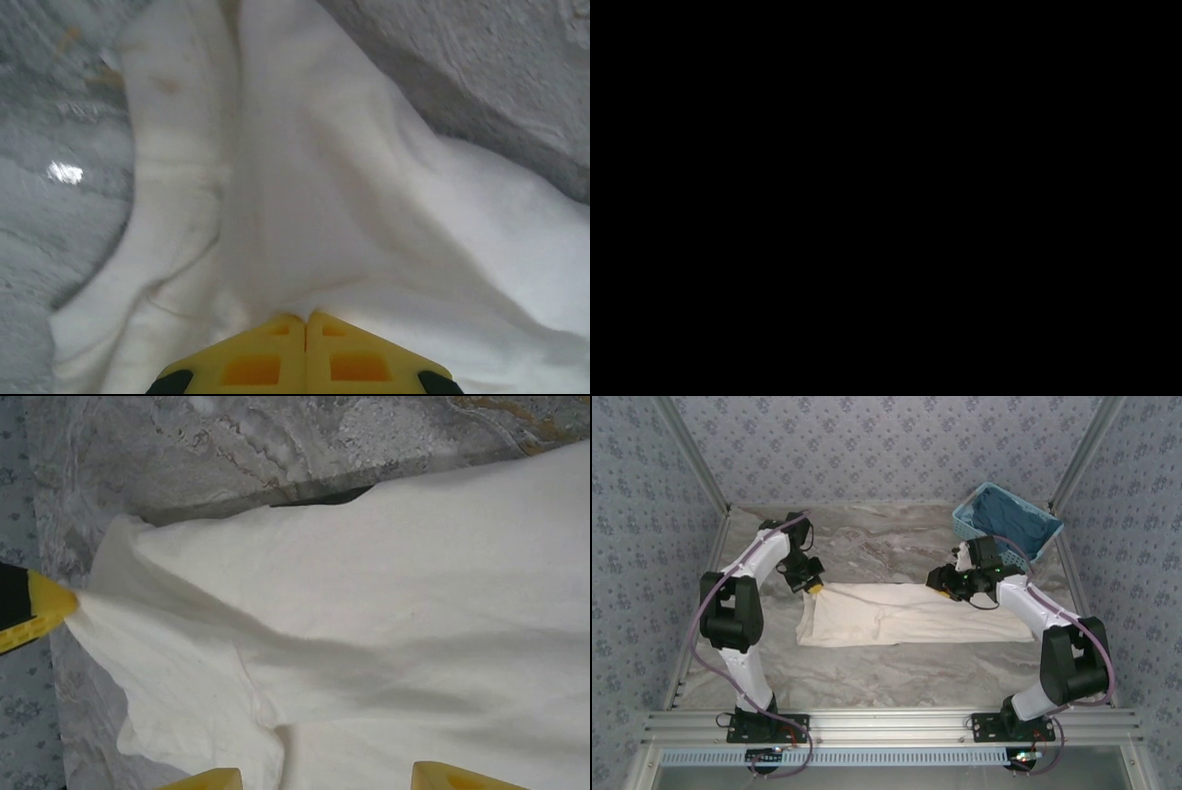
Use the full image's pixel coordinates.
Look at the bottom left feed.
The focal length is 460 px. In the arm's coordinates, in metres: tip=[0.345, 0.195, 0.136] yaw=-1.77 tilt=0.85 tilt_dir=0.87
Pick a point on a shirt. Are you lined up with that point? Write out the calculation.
Shirt: pixel (450, 634)
Going straight down, the gripper lands at: (542, 684)
Error right in the picture ≈ -0.039 m
Error up in the picture ≈ 0.017 m
Picture right, in the arm's axes = (cos(yaw), sin(yaw)) = (cos(-1.77), sin(-1.77)) = (-0.198, -0.980)
Picture up, in the arm's axes = (-sin(yaw), cos(yaw)) = (0.980, -0.198)
Move = error right × picture right + error up × picture up = -0.039 × (-0.198, -0.980) + 0.017 × (0.980, -0.198) = (0.024, 0.035) m
New position = tip + move = (0.345, 0.195) + (0.024, 0.035) = (0.369, 0.230) m
Length of the move = √(0.024² + 0.035²) = 0.042 m
Lined up (within 0.02 m)? 0.042 ≥ 0.02, so no
